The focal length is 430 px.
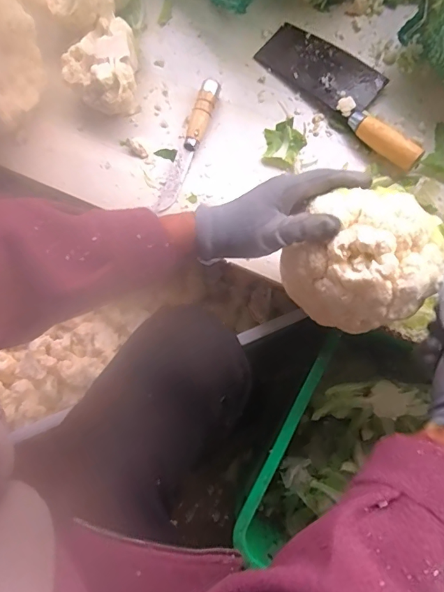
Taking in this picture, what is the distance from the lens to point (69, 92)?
60.3cm

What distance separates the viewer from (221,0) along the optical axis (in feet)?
1.825

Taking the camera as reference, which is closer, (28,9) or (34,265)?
(34,265)

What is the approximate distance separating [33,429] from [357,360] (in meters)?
0.471

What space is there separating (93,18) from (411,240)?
1.596ft

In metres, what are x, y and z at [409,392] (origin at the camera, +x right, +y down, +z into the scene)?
(0.253, 0.130, 0.585)

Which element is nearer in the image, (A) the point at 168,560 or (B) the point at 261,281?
(A) the point at 168,560

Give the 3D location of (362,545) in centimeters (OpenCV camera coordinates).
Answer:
(9.7, 17.2, 29.9)

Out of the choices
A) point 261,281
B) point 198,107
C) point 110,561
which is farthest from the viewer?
point 261,281

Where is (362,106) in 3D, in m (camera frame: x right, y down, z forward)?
(0.186, -0.250, 0.573)

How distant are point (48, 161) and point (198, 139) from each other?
8.09 inches

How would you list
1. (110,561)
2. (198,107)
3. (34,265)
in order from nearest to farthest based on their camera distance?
(34,265), (110,561), (198,107)

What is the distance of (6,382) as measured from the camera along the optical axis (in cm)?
62.6

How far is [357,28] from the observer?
0.607m

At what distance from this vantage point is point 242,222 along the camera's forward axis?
391mm

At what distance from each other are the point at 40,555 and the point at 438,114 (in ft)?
2.097

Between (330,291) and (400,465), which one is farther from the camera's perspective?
(330,291)

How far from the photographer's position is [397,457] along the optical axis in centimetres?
35.5

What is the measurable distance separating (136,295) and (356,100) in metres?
0.416

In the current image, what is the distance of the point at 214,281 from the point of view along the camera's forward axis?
0.664 m

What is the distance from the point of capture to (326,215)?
14.95 inches

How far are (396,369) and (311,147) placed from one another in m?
0.334

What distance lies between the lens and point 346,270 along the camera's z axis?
382mm
